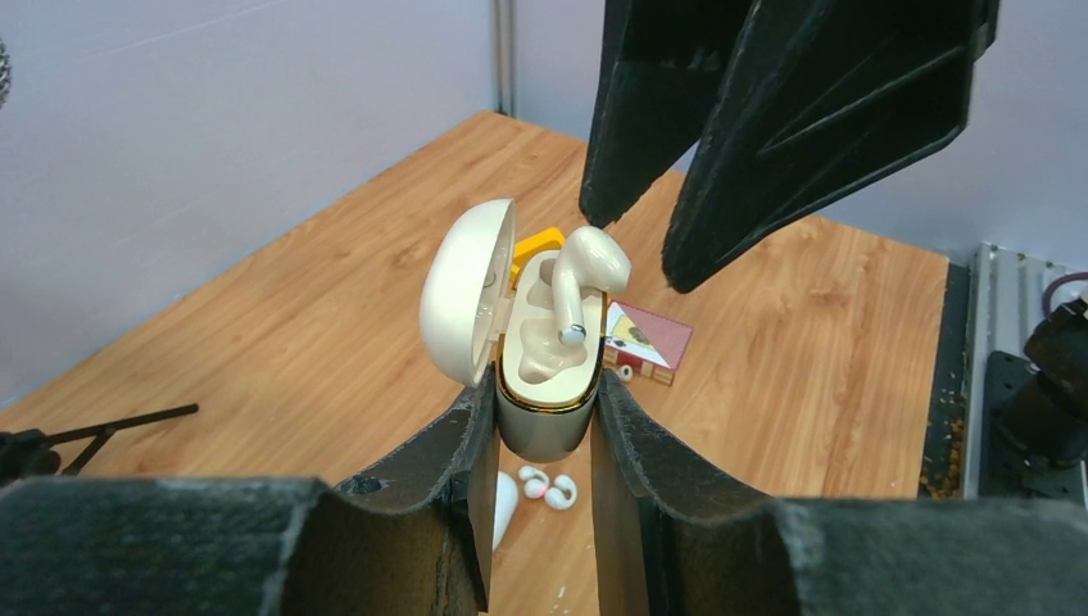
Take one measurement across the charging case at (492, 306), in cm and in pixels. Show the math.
Physical size ≈ 4.5 cm
Endpoints: (438, 252), (592, 406)
Apparent size = √((592 − 438)² + (406 − 252)²) = 218 px
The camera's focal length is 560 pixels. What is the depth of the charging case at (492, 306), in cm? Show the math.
Depth = focal length × physical size ÷ apparent size = 560 × 4.5 ÷ 218 = 11.6 cm
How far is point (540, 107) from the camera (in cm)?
92.5
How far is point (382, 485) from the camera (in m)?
0.074
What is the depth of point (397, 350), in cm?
54.4
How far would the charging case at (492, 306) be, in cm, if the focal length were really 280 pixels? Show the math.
Depth = focal length × physical size ÷ apparent size = 280 × 4.5 ÷ 218 = 5.8 cm
